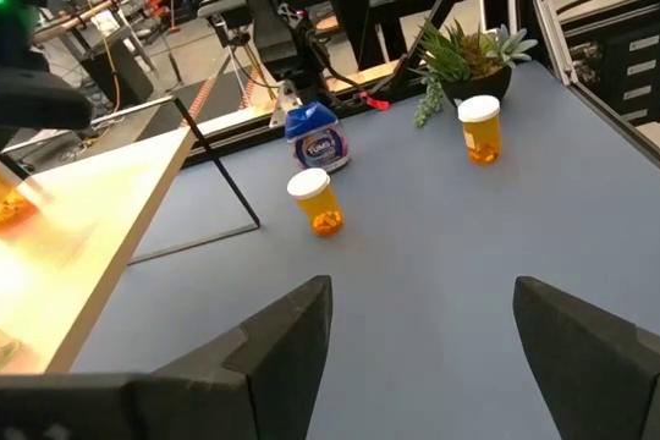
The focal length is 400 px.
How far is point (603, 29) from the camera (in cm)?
60.8
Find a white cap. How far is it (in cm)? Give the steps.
Position in the image: (478, 109)
Opposite edges: (457, 108), (499, 108)
Apparent size = 499 − 457 = 42 px
Physical size ≈ 4.6 cm
Depth = focal length × physical size / apparent size = 400 × 4.6 / 42 = 43.8 cm
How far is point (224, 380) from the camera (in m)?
0.053
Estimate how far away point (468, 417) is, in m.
0.268
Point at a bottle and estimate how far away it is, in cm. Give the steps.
Position in the image: (313, 133)
Opposite edges: (304, 106), (327, 171)
Apparent size = √((327 − 304)² + (171 − 106)²) = 69 px
Physical size ≈ 8.7 cm
Depth = focal length × physical size / apparent size = 400 × 8.7 / 69 = 50.4 cm
